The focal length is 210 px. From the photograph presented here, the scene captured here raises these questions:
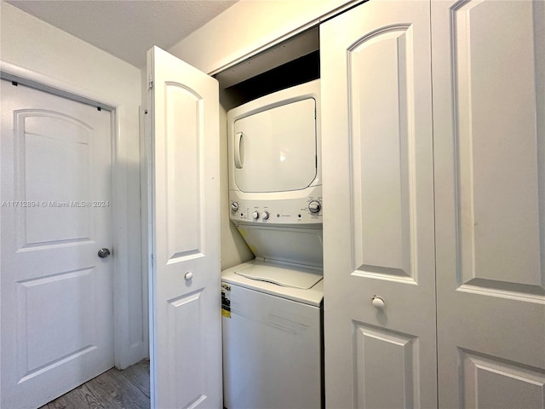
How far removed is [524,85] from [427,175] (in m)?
0.34

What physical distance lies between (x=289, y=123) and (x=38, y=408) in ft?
8.44

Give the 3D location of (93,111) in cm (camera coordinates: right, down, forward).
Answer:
(-147, -76, 174)

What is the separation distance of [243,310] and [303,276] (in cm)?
42

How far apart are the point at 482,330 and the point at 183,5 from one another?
6.93 ft

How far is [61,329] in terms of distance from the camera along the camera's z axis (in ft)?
5.17

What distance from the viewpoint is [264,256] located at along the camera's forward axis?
171 centimetres

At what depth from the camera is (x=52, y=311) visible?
1.54 meters

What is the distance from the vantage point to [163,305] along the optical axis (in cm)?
109

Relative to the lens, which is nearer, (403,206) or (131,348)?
(403,206)

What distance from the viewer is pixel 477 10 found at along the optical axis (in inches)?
26.6

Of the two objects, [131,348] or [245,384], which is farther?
[131,348]

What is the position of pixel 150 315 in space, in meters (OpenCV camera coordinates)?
(-0.62, 0.56, 1.07)

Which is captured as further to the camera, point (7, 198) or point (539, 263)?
point (7, 198)

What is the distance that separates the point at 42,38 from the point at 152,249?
5.46 feet

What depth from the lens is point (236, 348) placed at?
4.34ft

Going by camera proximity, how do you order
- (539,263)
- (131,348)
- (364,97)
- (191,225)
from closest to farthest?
(539,263)
(364,97)
(191,225)
(131,348)

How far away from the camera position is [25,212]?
1.42 metres

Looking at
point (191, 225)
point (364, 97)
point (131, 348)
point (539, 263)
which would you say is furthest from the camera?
point (131, 348)

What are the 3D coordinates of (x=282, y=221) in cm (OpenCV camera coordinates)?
(6, 10, 131)

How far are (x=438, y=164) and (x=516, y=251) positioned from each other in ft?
1.11

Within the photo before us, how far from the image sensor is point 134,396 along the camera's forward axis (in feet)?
5.16

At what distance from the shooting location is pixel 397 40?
79 centimetres
